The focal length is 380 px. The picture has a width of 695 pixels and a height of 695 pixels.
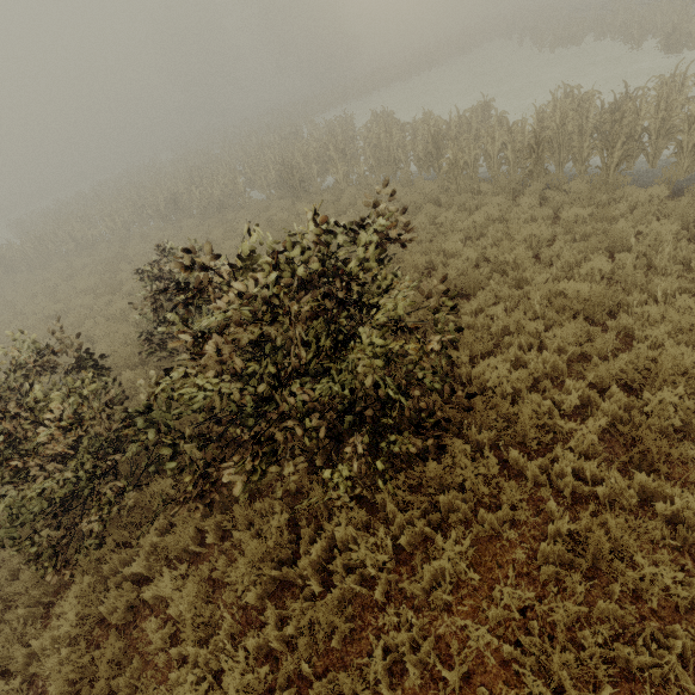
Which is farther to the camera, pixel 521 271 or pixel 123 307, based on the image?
pixel 123 307

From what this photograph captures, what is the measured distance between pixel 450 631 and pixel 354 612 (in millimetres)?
1086

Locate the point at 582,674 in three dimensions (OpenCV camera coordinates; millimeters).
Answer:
(2036, 2820, 3351)

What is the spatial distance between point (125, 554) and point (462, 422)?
17.7 feet

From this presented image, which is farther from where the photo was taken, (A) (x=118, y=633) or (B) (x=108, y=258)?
(B) (x=108, y=258)

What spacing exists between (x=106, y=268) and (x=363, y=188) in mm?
12037

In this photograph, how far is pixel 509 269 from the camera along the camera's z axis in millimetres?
7711

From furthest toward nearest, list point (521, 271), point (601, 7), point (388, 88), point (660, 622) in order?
1. point (388, 88)
2. point (601, 7)
3. point (521, 271)
4. point (660, 622)

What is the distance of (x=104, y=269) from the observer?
17718 millimetres

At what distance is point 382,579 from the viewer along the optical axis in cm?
444

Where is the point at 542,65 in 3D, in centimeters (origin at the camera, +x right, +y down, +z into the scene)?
(1344, -1944, 2519)

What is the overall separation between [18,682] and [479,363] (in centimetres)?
753

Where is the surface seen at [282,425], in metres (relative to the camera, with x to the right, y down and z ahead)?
(-0.79, 0.95, 4.73)

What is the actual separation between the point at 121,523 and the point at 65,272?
60.4 ft

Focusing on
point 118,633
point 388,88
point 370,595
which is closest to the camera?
point 370,595

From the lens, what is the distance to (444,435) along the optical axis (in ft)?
16.9

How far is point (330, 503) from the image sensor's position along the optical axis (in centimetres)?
503

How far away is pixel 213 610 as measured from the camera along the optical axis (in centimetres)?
495

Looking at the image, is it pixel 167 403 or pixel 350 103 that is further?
pixel 350 103

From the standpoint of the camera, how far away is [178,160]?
29.8 metres

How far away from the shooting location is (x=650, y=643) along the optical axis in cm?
333

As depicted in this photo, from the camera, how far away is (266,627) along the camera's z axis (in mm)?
4260

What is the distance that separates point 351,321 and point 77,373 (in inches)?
224
